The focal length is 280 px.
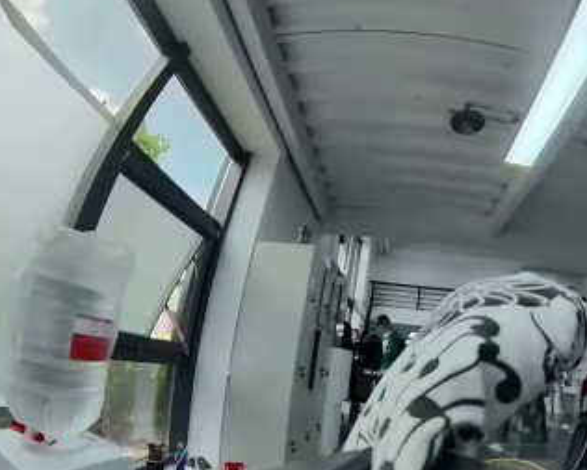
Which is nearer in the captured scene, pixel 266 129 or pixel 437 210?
pixel 266 129

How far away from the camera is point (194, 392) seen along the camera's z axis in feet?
5.294

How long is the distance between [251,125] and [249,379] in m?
1.613

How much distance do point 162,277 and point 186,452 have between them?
1.054m

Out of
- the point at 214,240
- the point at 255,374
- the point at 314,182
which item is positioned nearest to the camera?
the point at 255,374

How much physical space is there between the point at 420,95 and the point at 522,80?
64.5cm

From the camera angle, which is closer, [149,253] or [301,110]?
[149,253]

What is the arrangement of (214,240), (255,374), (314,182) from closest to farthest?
(255,374)
(214,240)
(314,182)

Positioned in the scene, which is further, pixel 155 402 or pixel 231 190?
pixel 231 190

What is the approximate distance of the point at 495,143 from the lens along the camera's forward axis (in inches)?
69.95

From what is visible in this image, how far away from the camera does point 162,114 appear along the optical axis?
1596 millimetres

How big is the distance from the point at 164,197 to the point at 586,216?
353.4 cm

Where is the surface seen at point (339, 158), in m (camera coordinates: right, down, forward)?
(0.373, -0.678, 2.537)

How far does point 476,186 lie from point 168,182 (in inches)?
93.24

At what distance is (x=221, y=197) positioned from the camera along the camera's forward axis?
2.130 metres

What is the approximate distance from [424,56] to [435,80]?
0.591ft

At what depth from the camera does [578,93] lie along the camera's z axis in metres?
0.930

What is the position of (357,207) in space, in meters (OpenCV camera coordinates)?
(0.688, -0.324, 3.144)

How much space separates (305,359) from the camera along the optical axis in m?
1.628

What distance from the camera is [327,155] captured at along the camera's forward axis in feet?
8.302

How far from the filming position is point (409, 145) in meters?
2.133

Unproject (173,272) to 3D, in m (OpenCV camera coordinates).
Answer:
(-0.727, 0.197, 1.758)

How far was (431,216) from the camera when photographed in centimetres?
277.6
